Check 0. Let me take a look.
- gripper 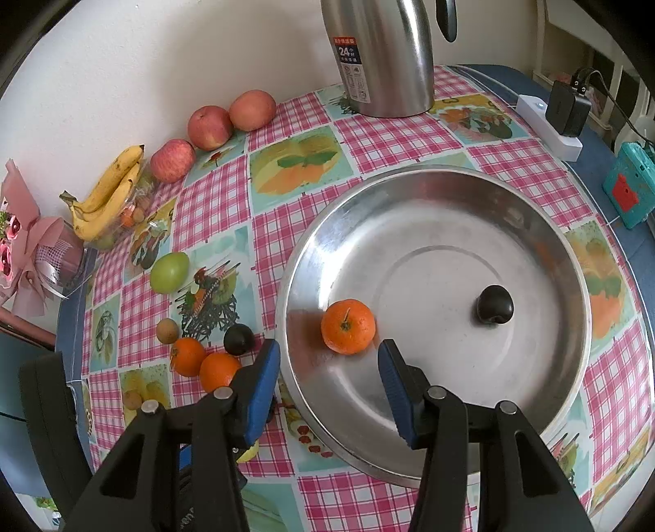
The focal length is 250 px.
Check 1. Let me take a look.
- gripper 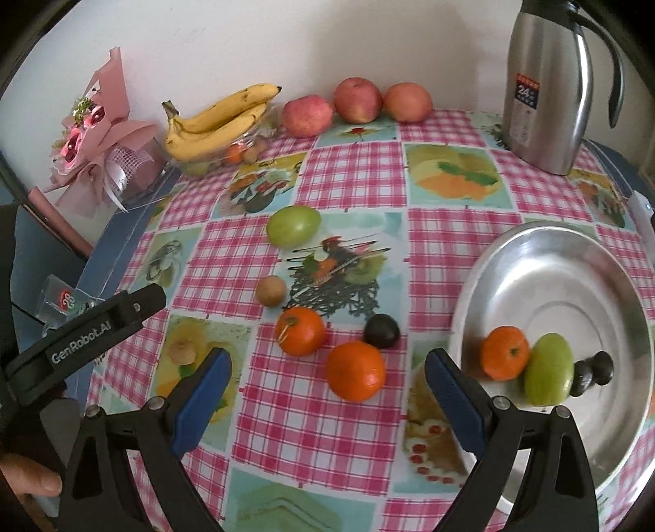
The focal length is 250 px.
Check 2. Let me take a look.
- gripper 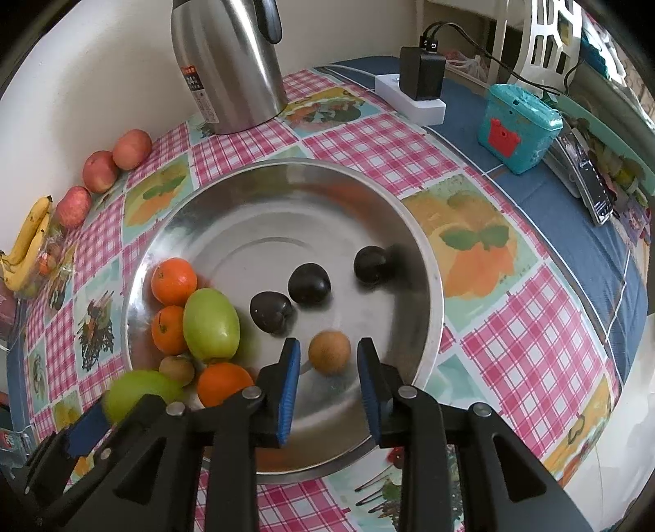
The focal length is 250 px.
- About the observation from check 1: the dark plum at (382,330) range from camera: 6 in
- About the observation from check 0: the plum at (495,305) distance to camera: 6 in
